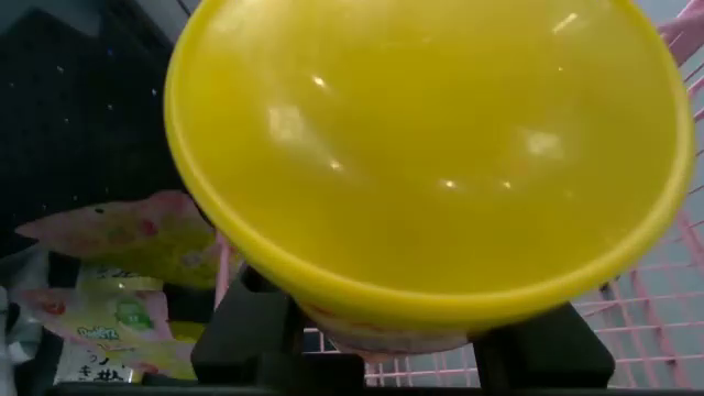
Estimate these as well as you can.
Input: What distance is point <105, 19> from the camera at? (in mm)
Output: About 242 millimeters.
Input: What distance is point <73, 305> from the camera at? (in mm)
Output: About 326 millimeters.
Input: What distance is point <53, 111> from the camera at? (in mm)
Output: About 255 millimeters.
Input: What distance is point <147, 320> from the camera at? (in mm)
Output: About 298 millimeters.
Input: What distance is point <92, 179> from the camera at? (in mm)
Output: About 313 millimeters.
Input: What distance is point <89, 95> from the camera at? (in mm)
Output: About 255 millimeters.
